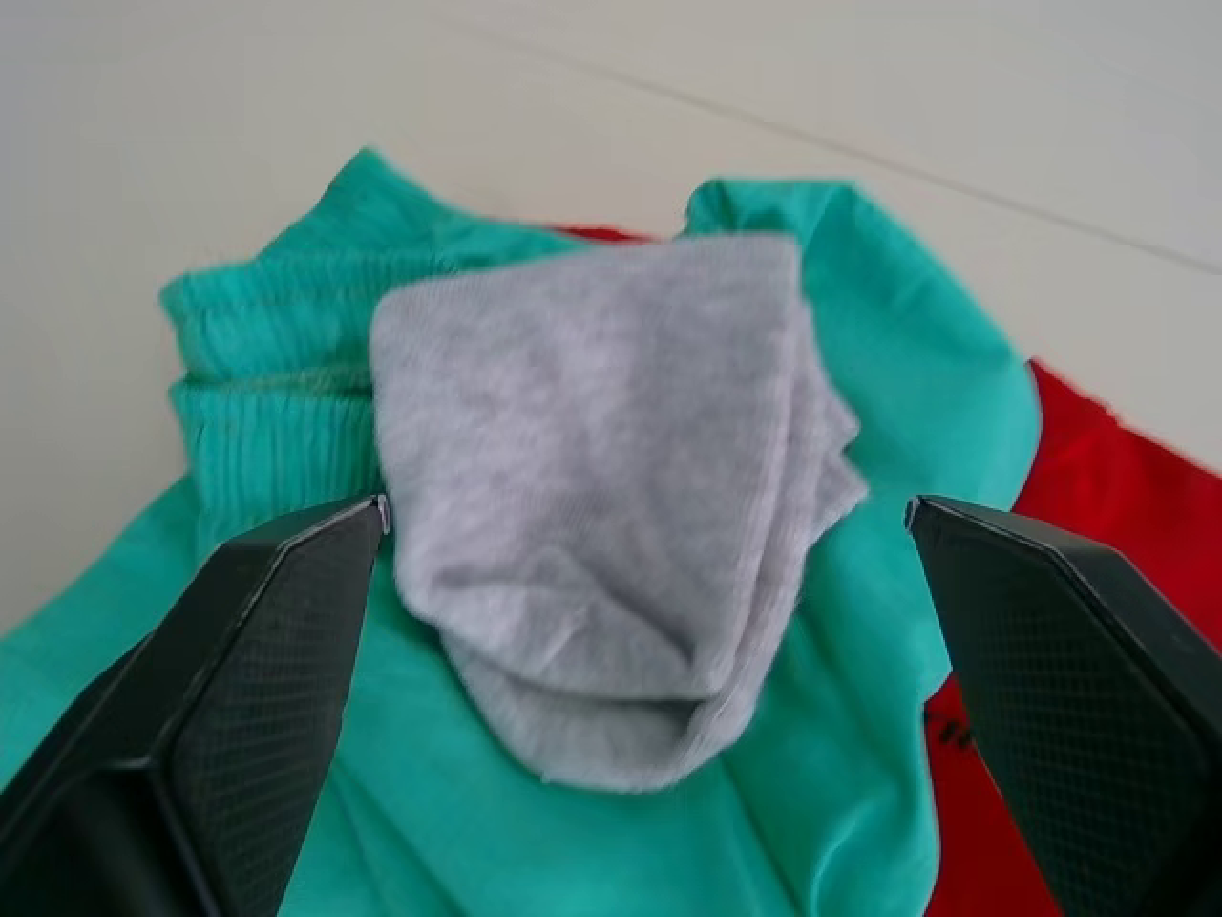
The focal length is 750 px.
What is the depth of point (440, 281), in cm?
14.4
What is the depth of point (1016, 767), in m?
0.075
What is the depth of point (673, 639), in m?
0.134
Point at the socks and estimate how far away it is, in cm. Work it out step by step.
Pixel: (611, 490)
Edge pixels: (586, 250), (670, 784)
Span in pixels = √((670 - 586)² + (784 - 250)²) = 541 px
True span ≈ 10.5 cm
Distance from the camera = focal length × true span / span in pixels = 750 × 10.5 / 541 = 14.6 cm
